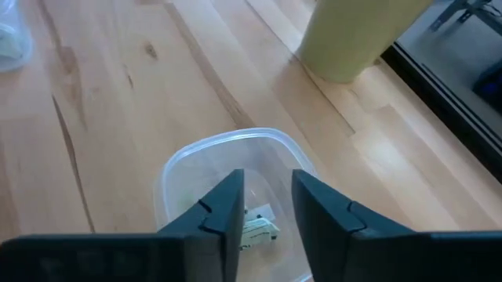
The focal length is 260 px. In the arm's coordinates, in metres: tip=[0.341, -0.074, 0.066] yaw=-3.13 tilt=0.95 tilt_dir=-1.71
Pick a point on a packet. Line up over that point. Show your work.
Packet: pixel (256, 223)
Where the gripper would land: (240, 228)
Error right in the image ≈ 0.009 m
Error up in the image ≈ 0.002 m
Image right, in the arm's axes = (cos(yaw), sin(yaw)) = (cos(-3.13), sin(-3.13)) = (-1.000, -0.012)
Image up, in the arm's axes = (-sin(yaw), cos(yaw)) = (0.012, -1.000)
Move = error right · image right + error up · image up = 0.009 · (-1.000, -0.012) + 0.002 · (0.012, -1.000) = (-0.009, -0.002) m
Goal = tip + move = (0.341, -0.074) + (-0.009, -0.002) = (0.332, -0.076) m
Distance to move = √((-0.009)² + (-0.002)²) = 0.009 m
Lined up to begin with (within 0.02 m)? 0.009 < 0.02, so yes
